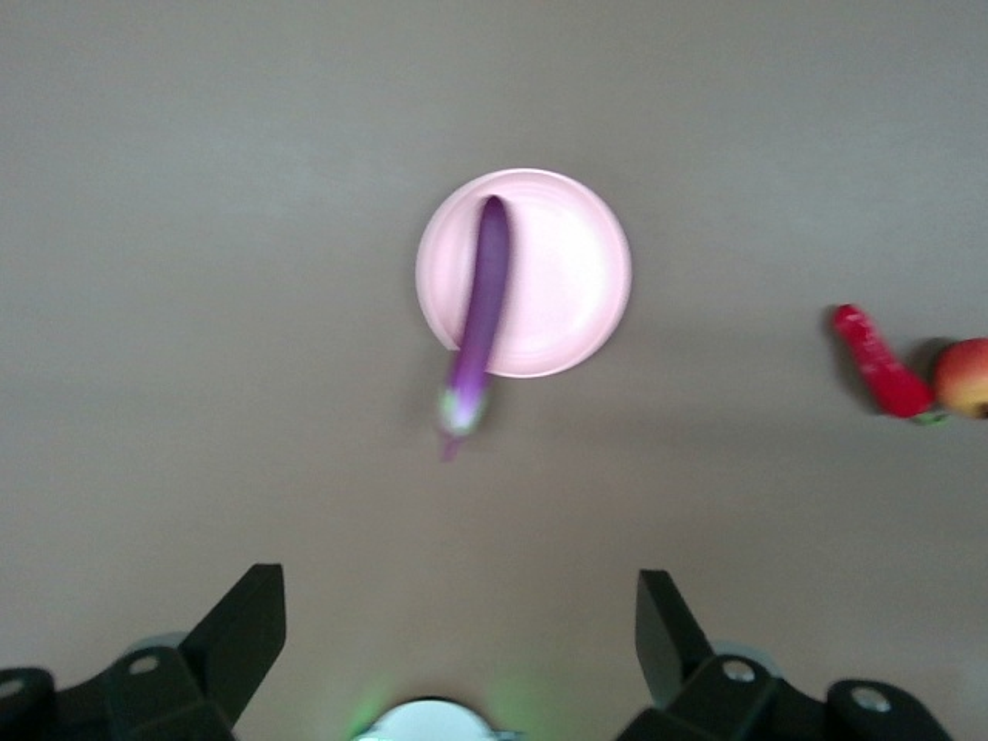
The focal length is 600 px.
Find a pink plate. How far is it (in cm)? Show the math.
Position in the image: (571, 261)
Endpoints: (433, 219), (616, 324)
Span in pixels = sqrt((616 - 433)^2 + (324 - 219)^2) = 211 px
True span ≈ 20.3 cm
Distance = focal length * true span / span in pixels = 600 * 20.3 / 211 = 57.7 cm
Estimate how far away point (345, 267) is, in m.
0.598
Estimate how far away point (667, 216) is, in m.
0.582
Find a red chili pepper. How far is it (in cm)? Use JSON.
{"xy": [900, 392], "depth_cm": 58.0}
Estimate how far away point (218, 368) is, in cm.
62.1
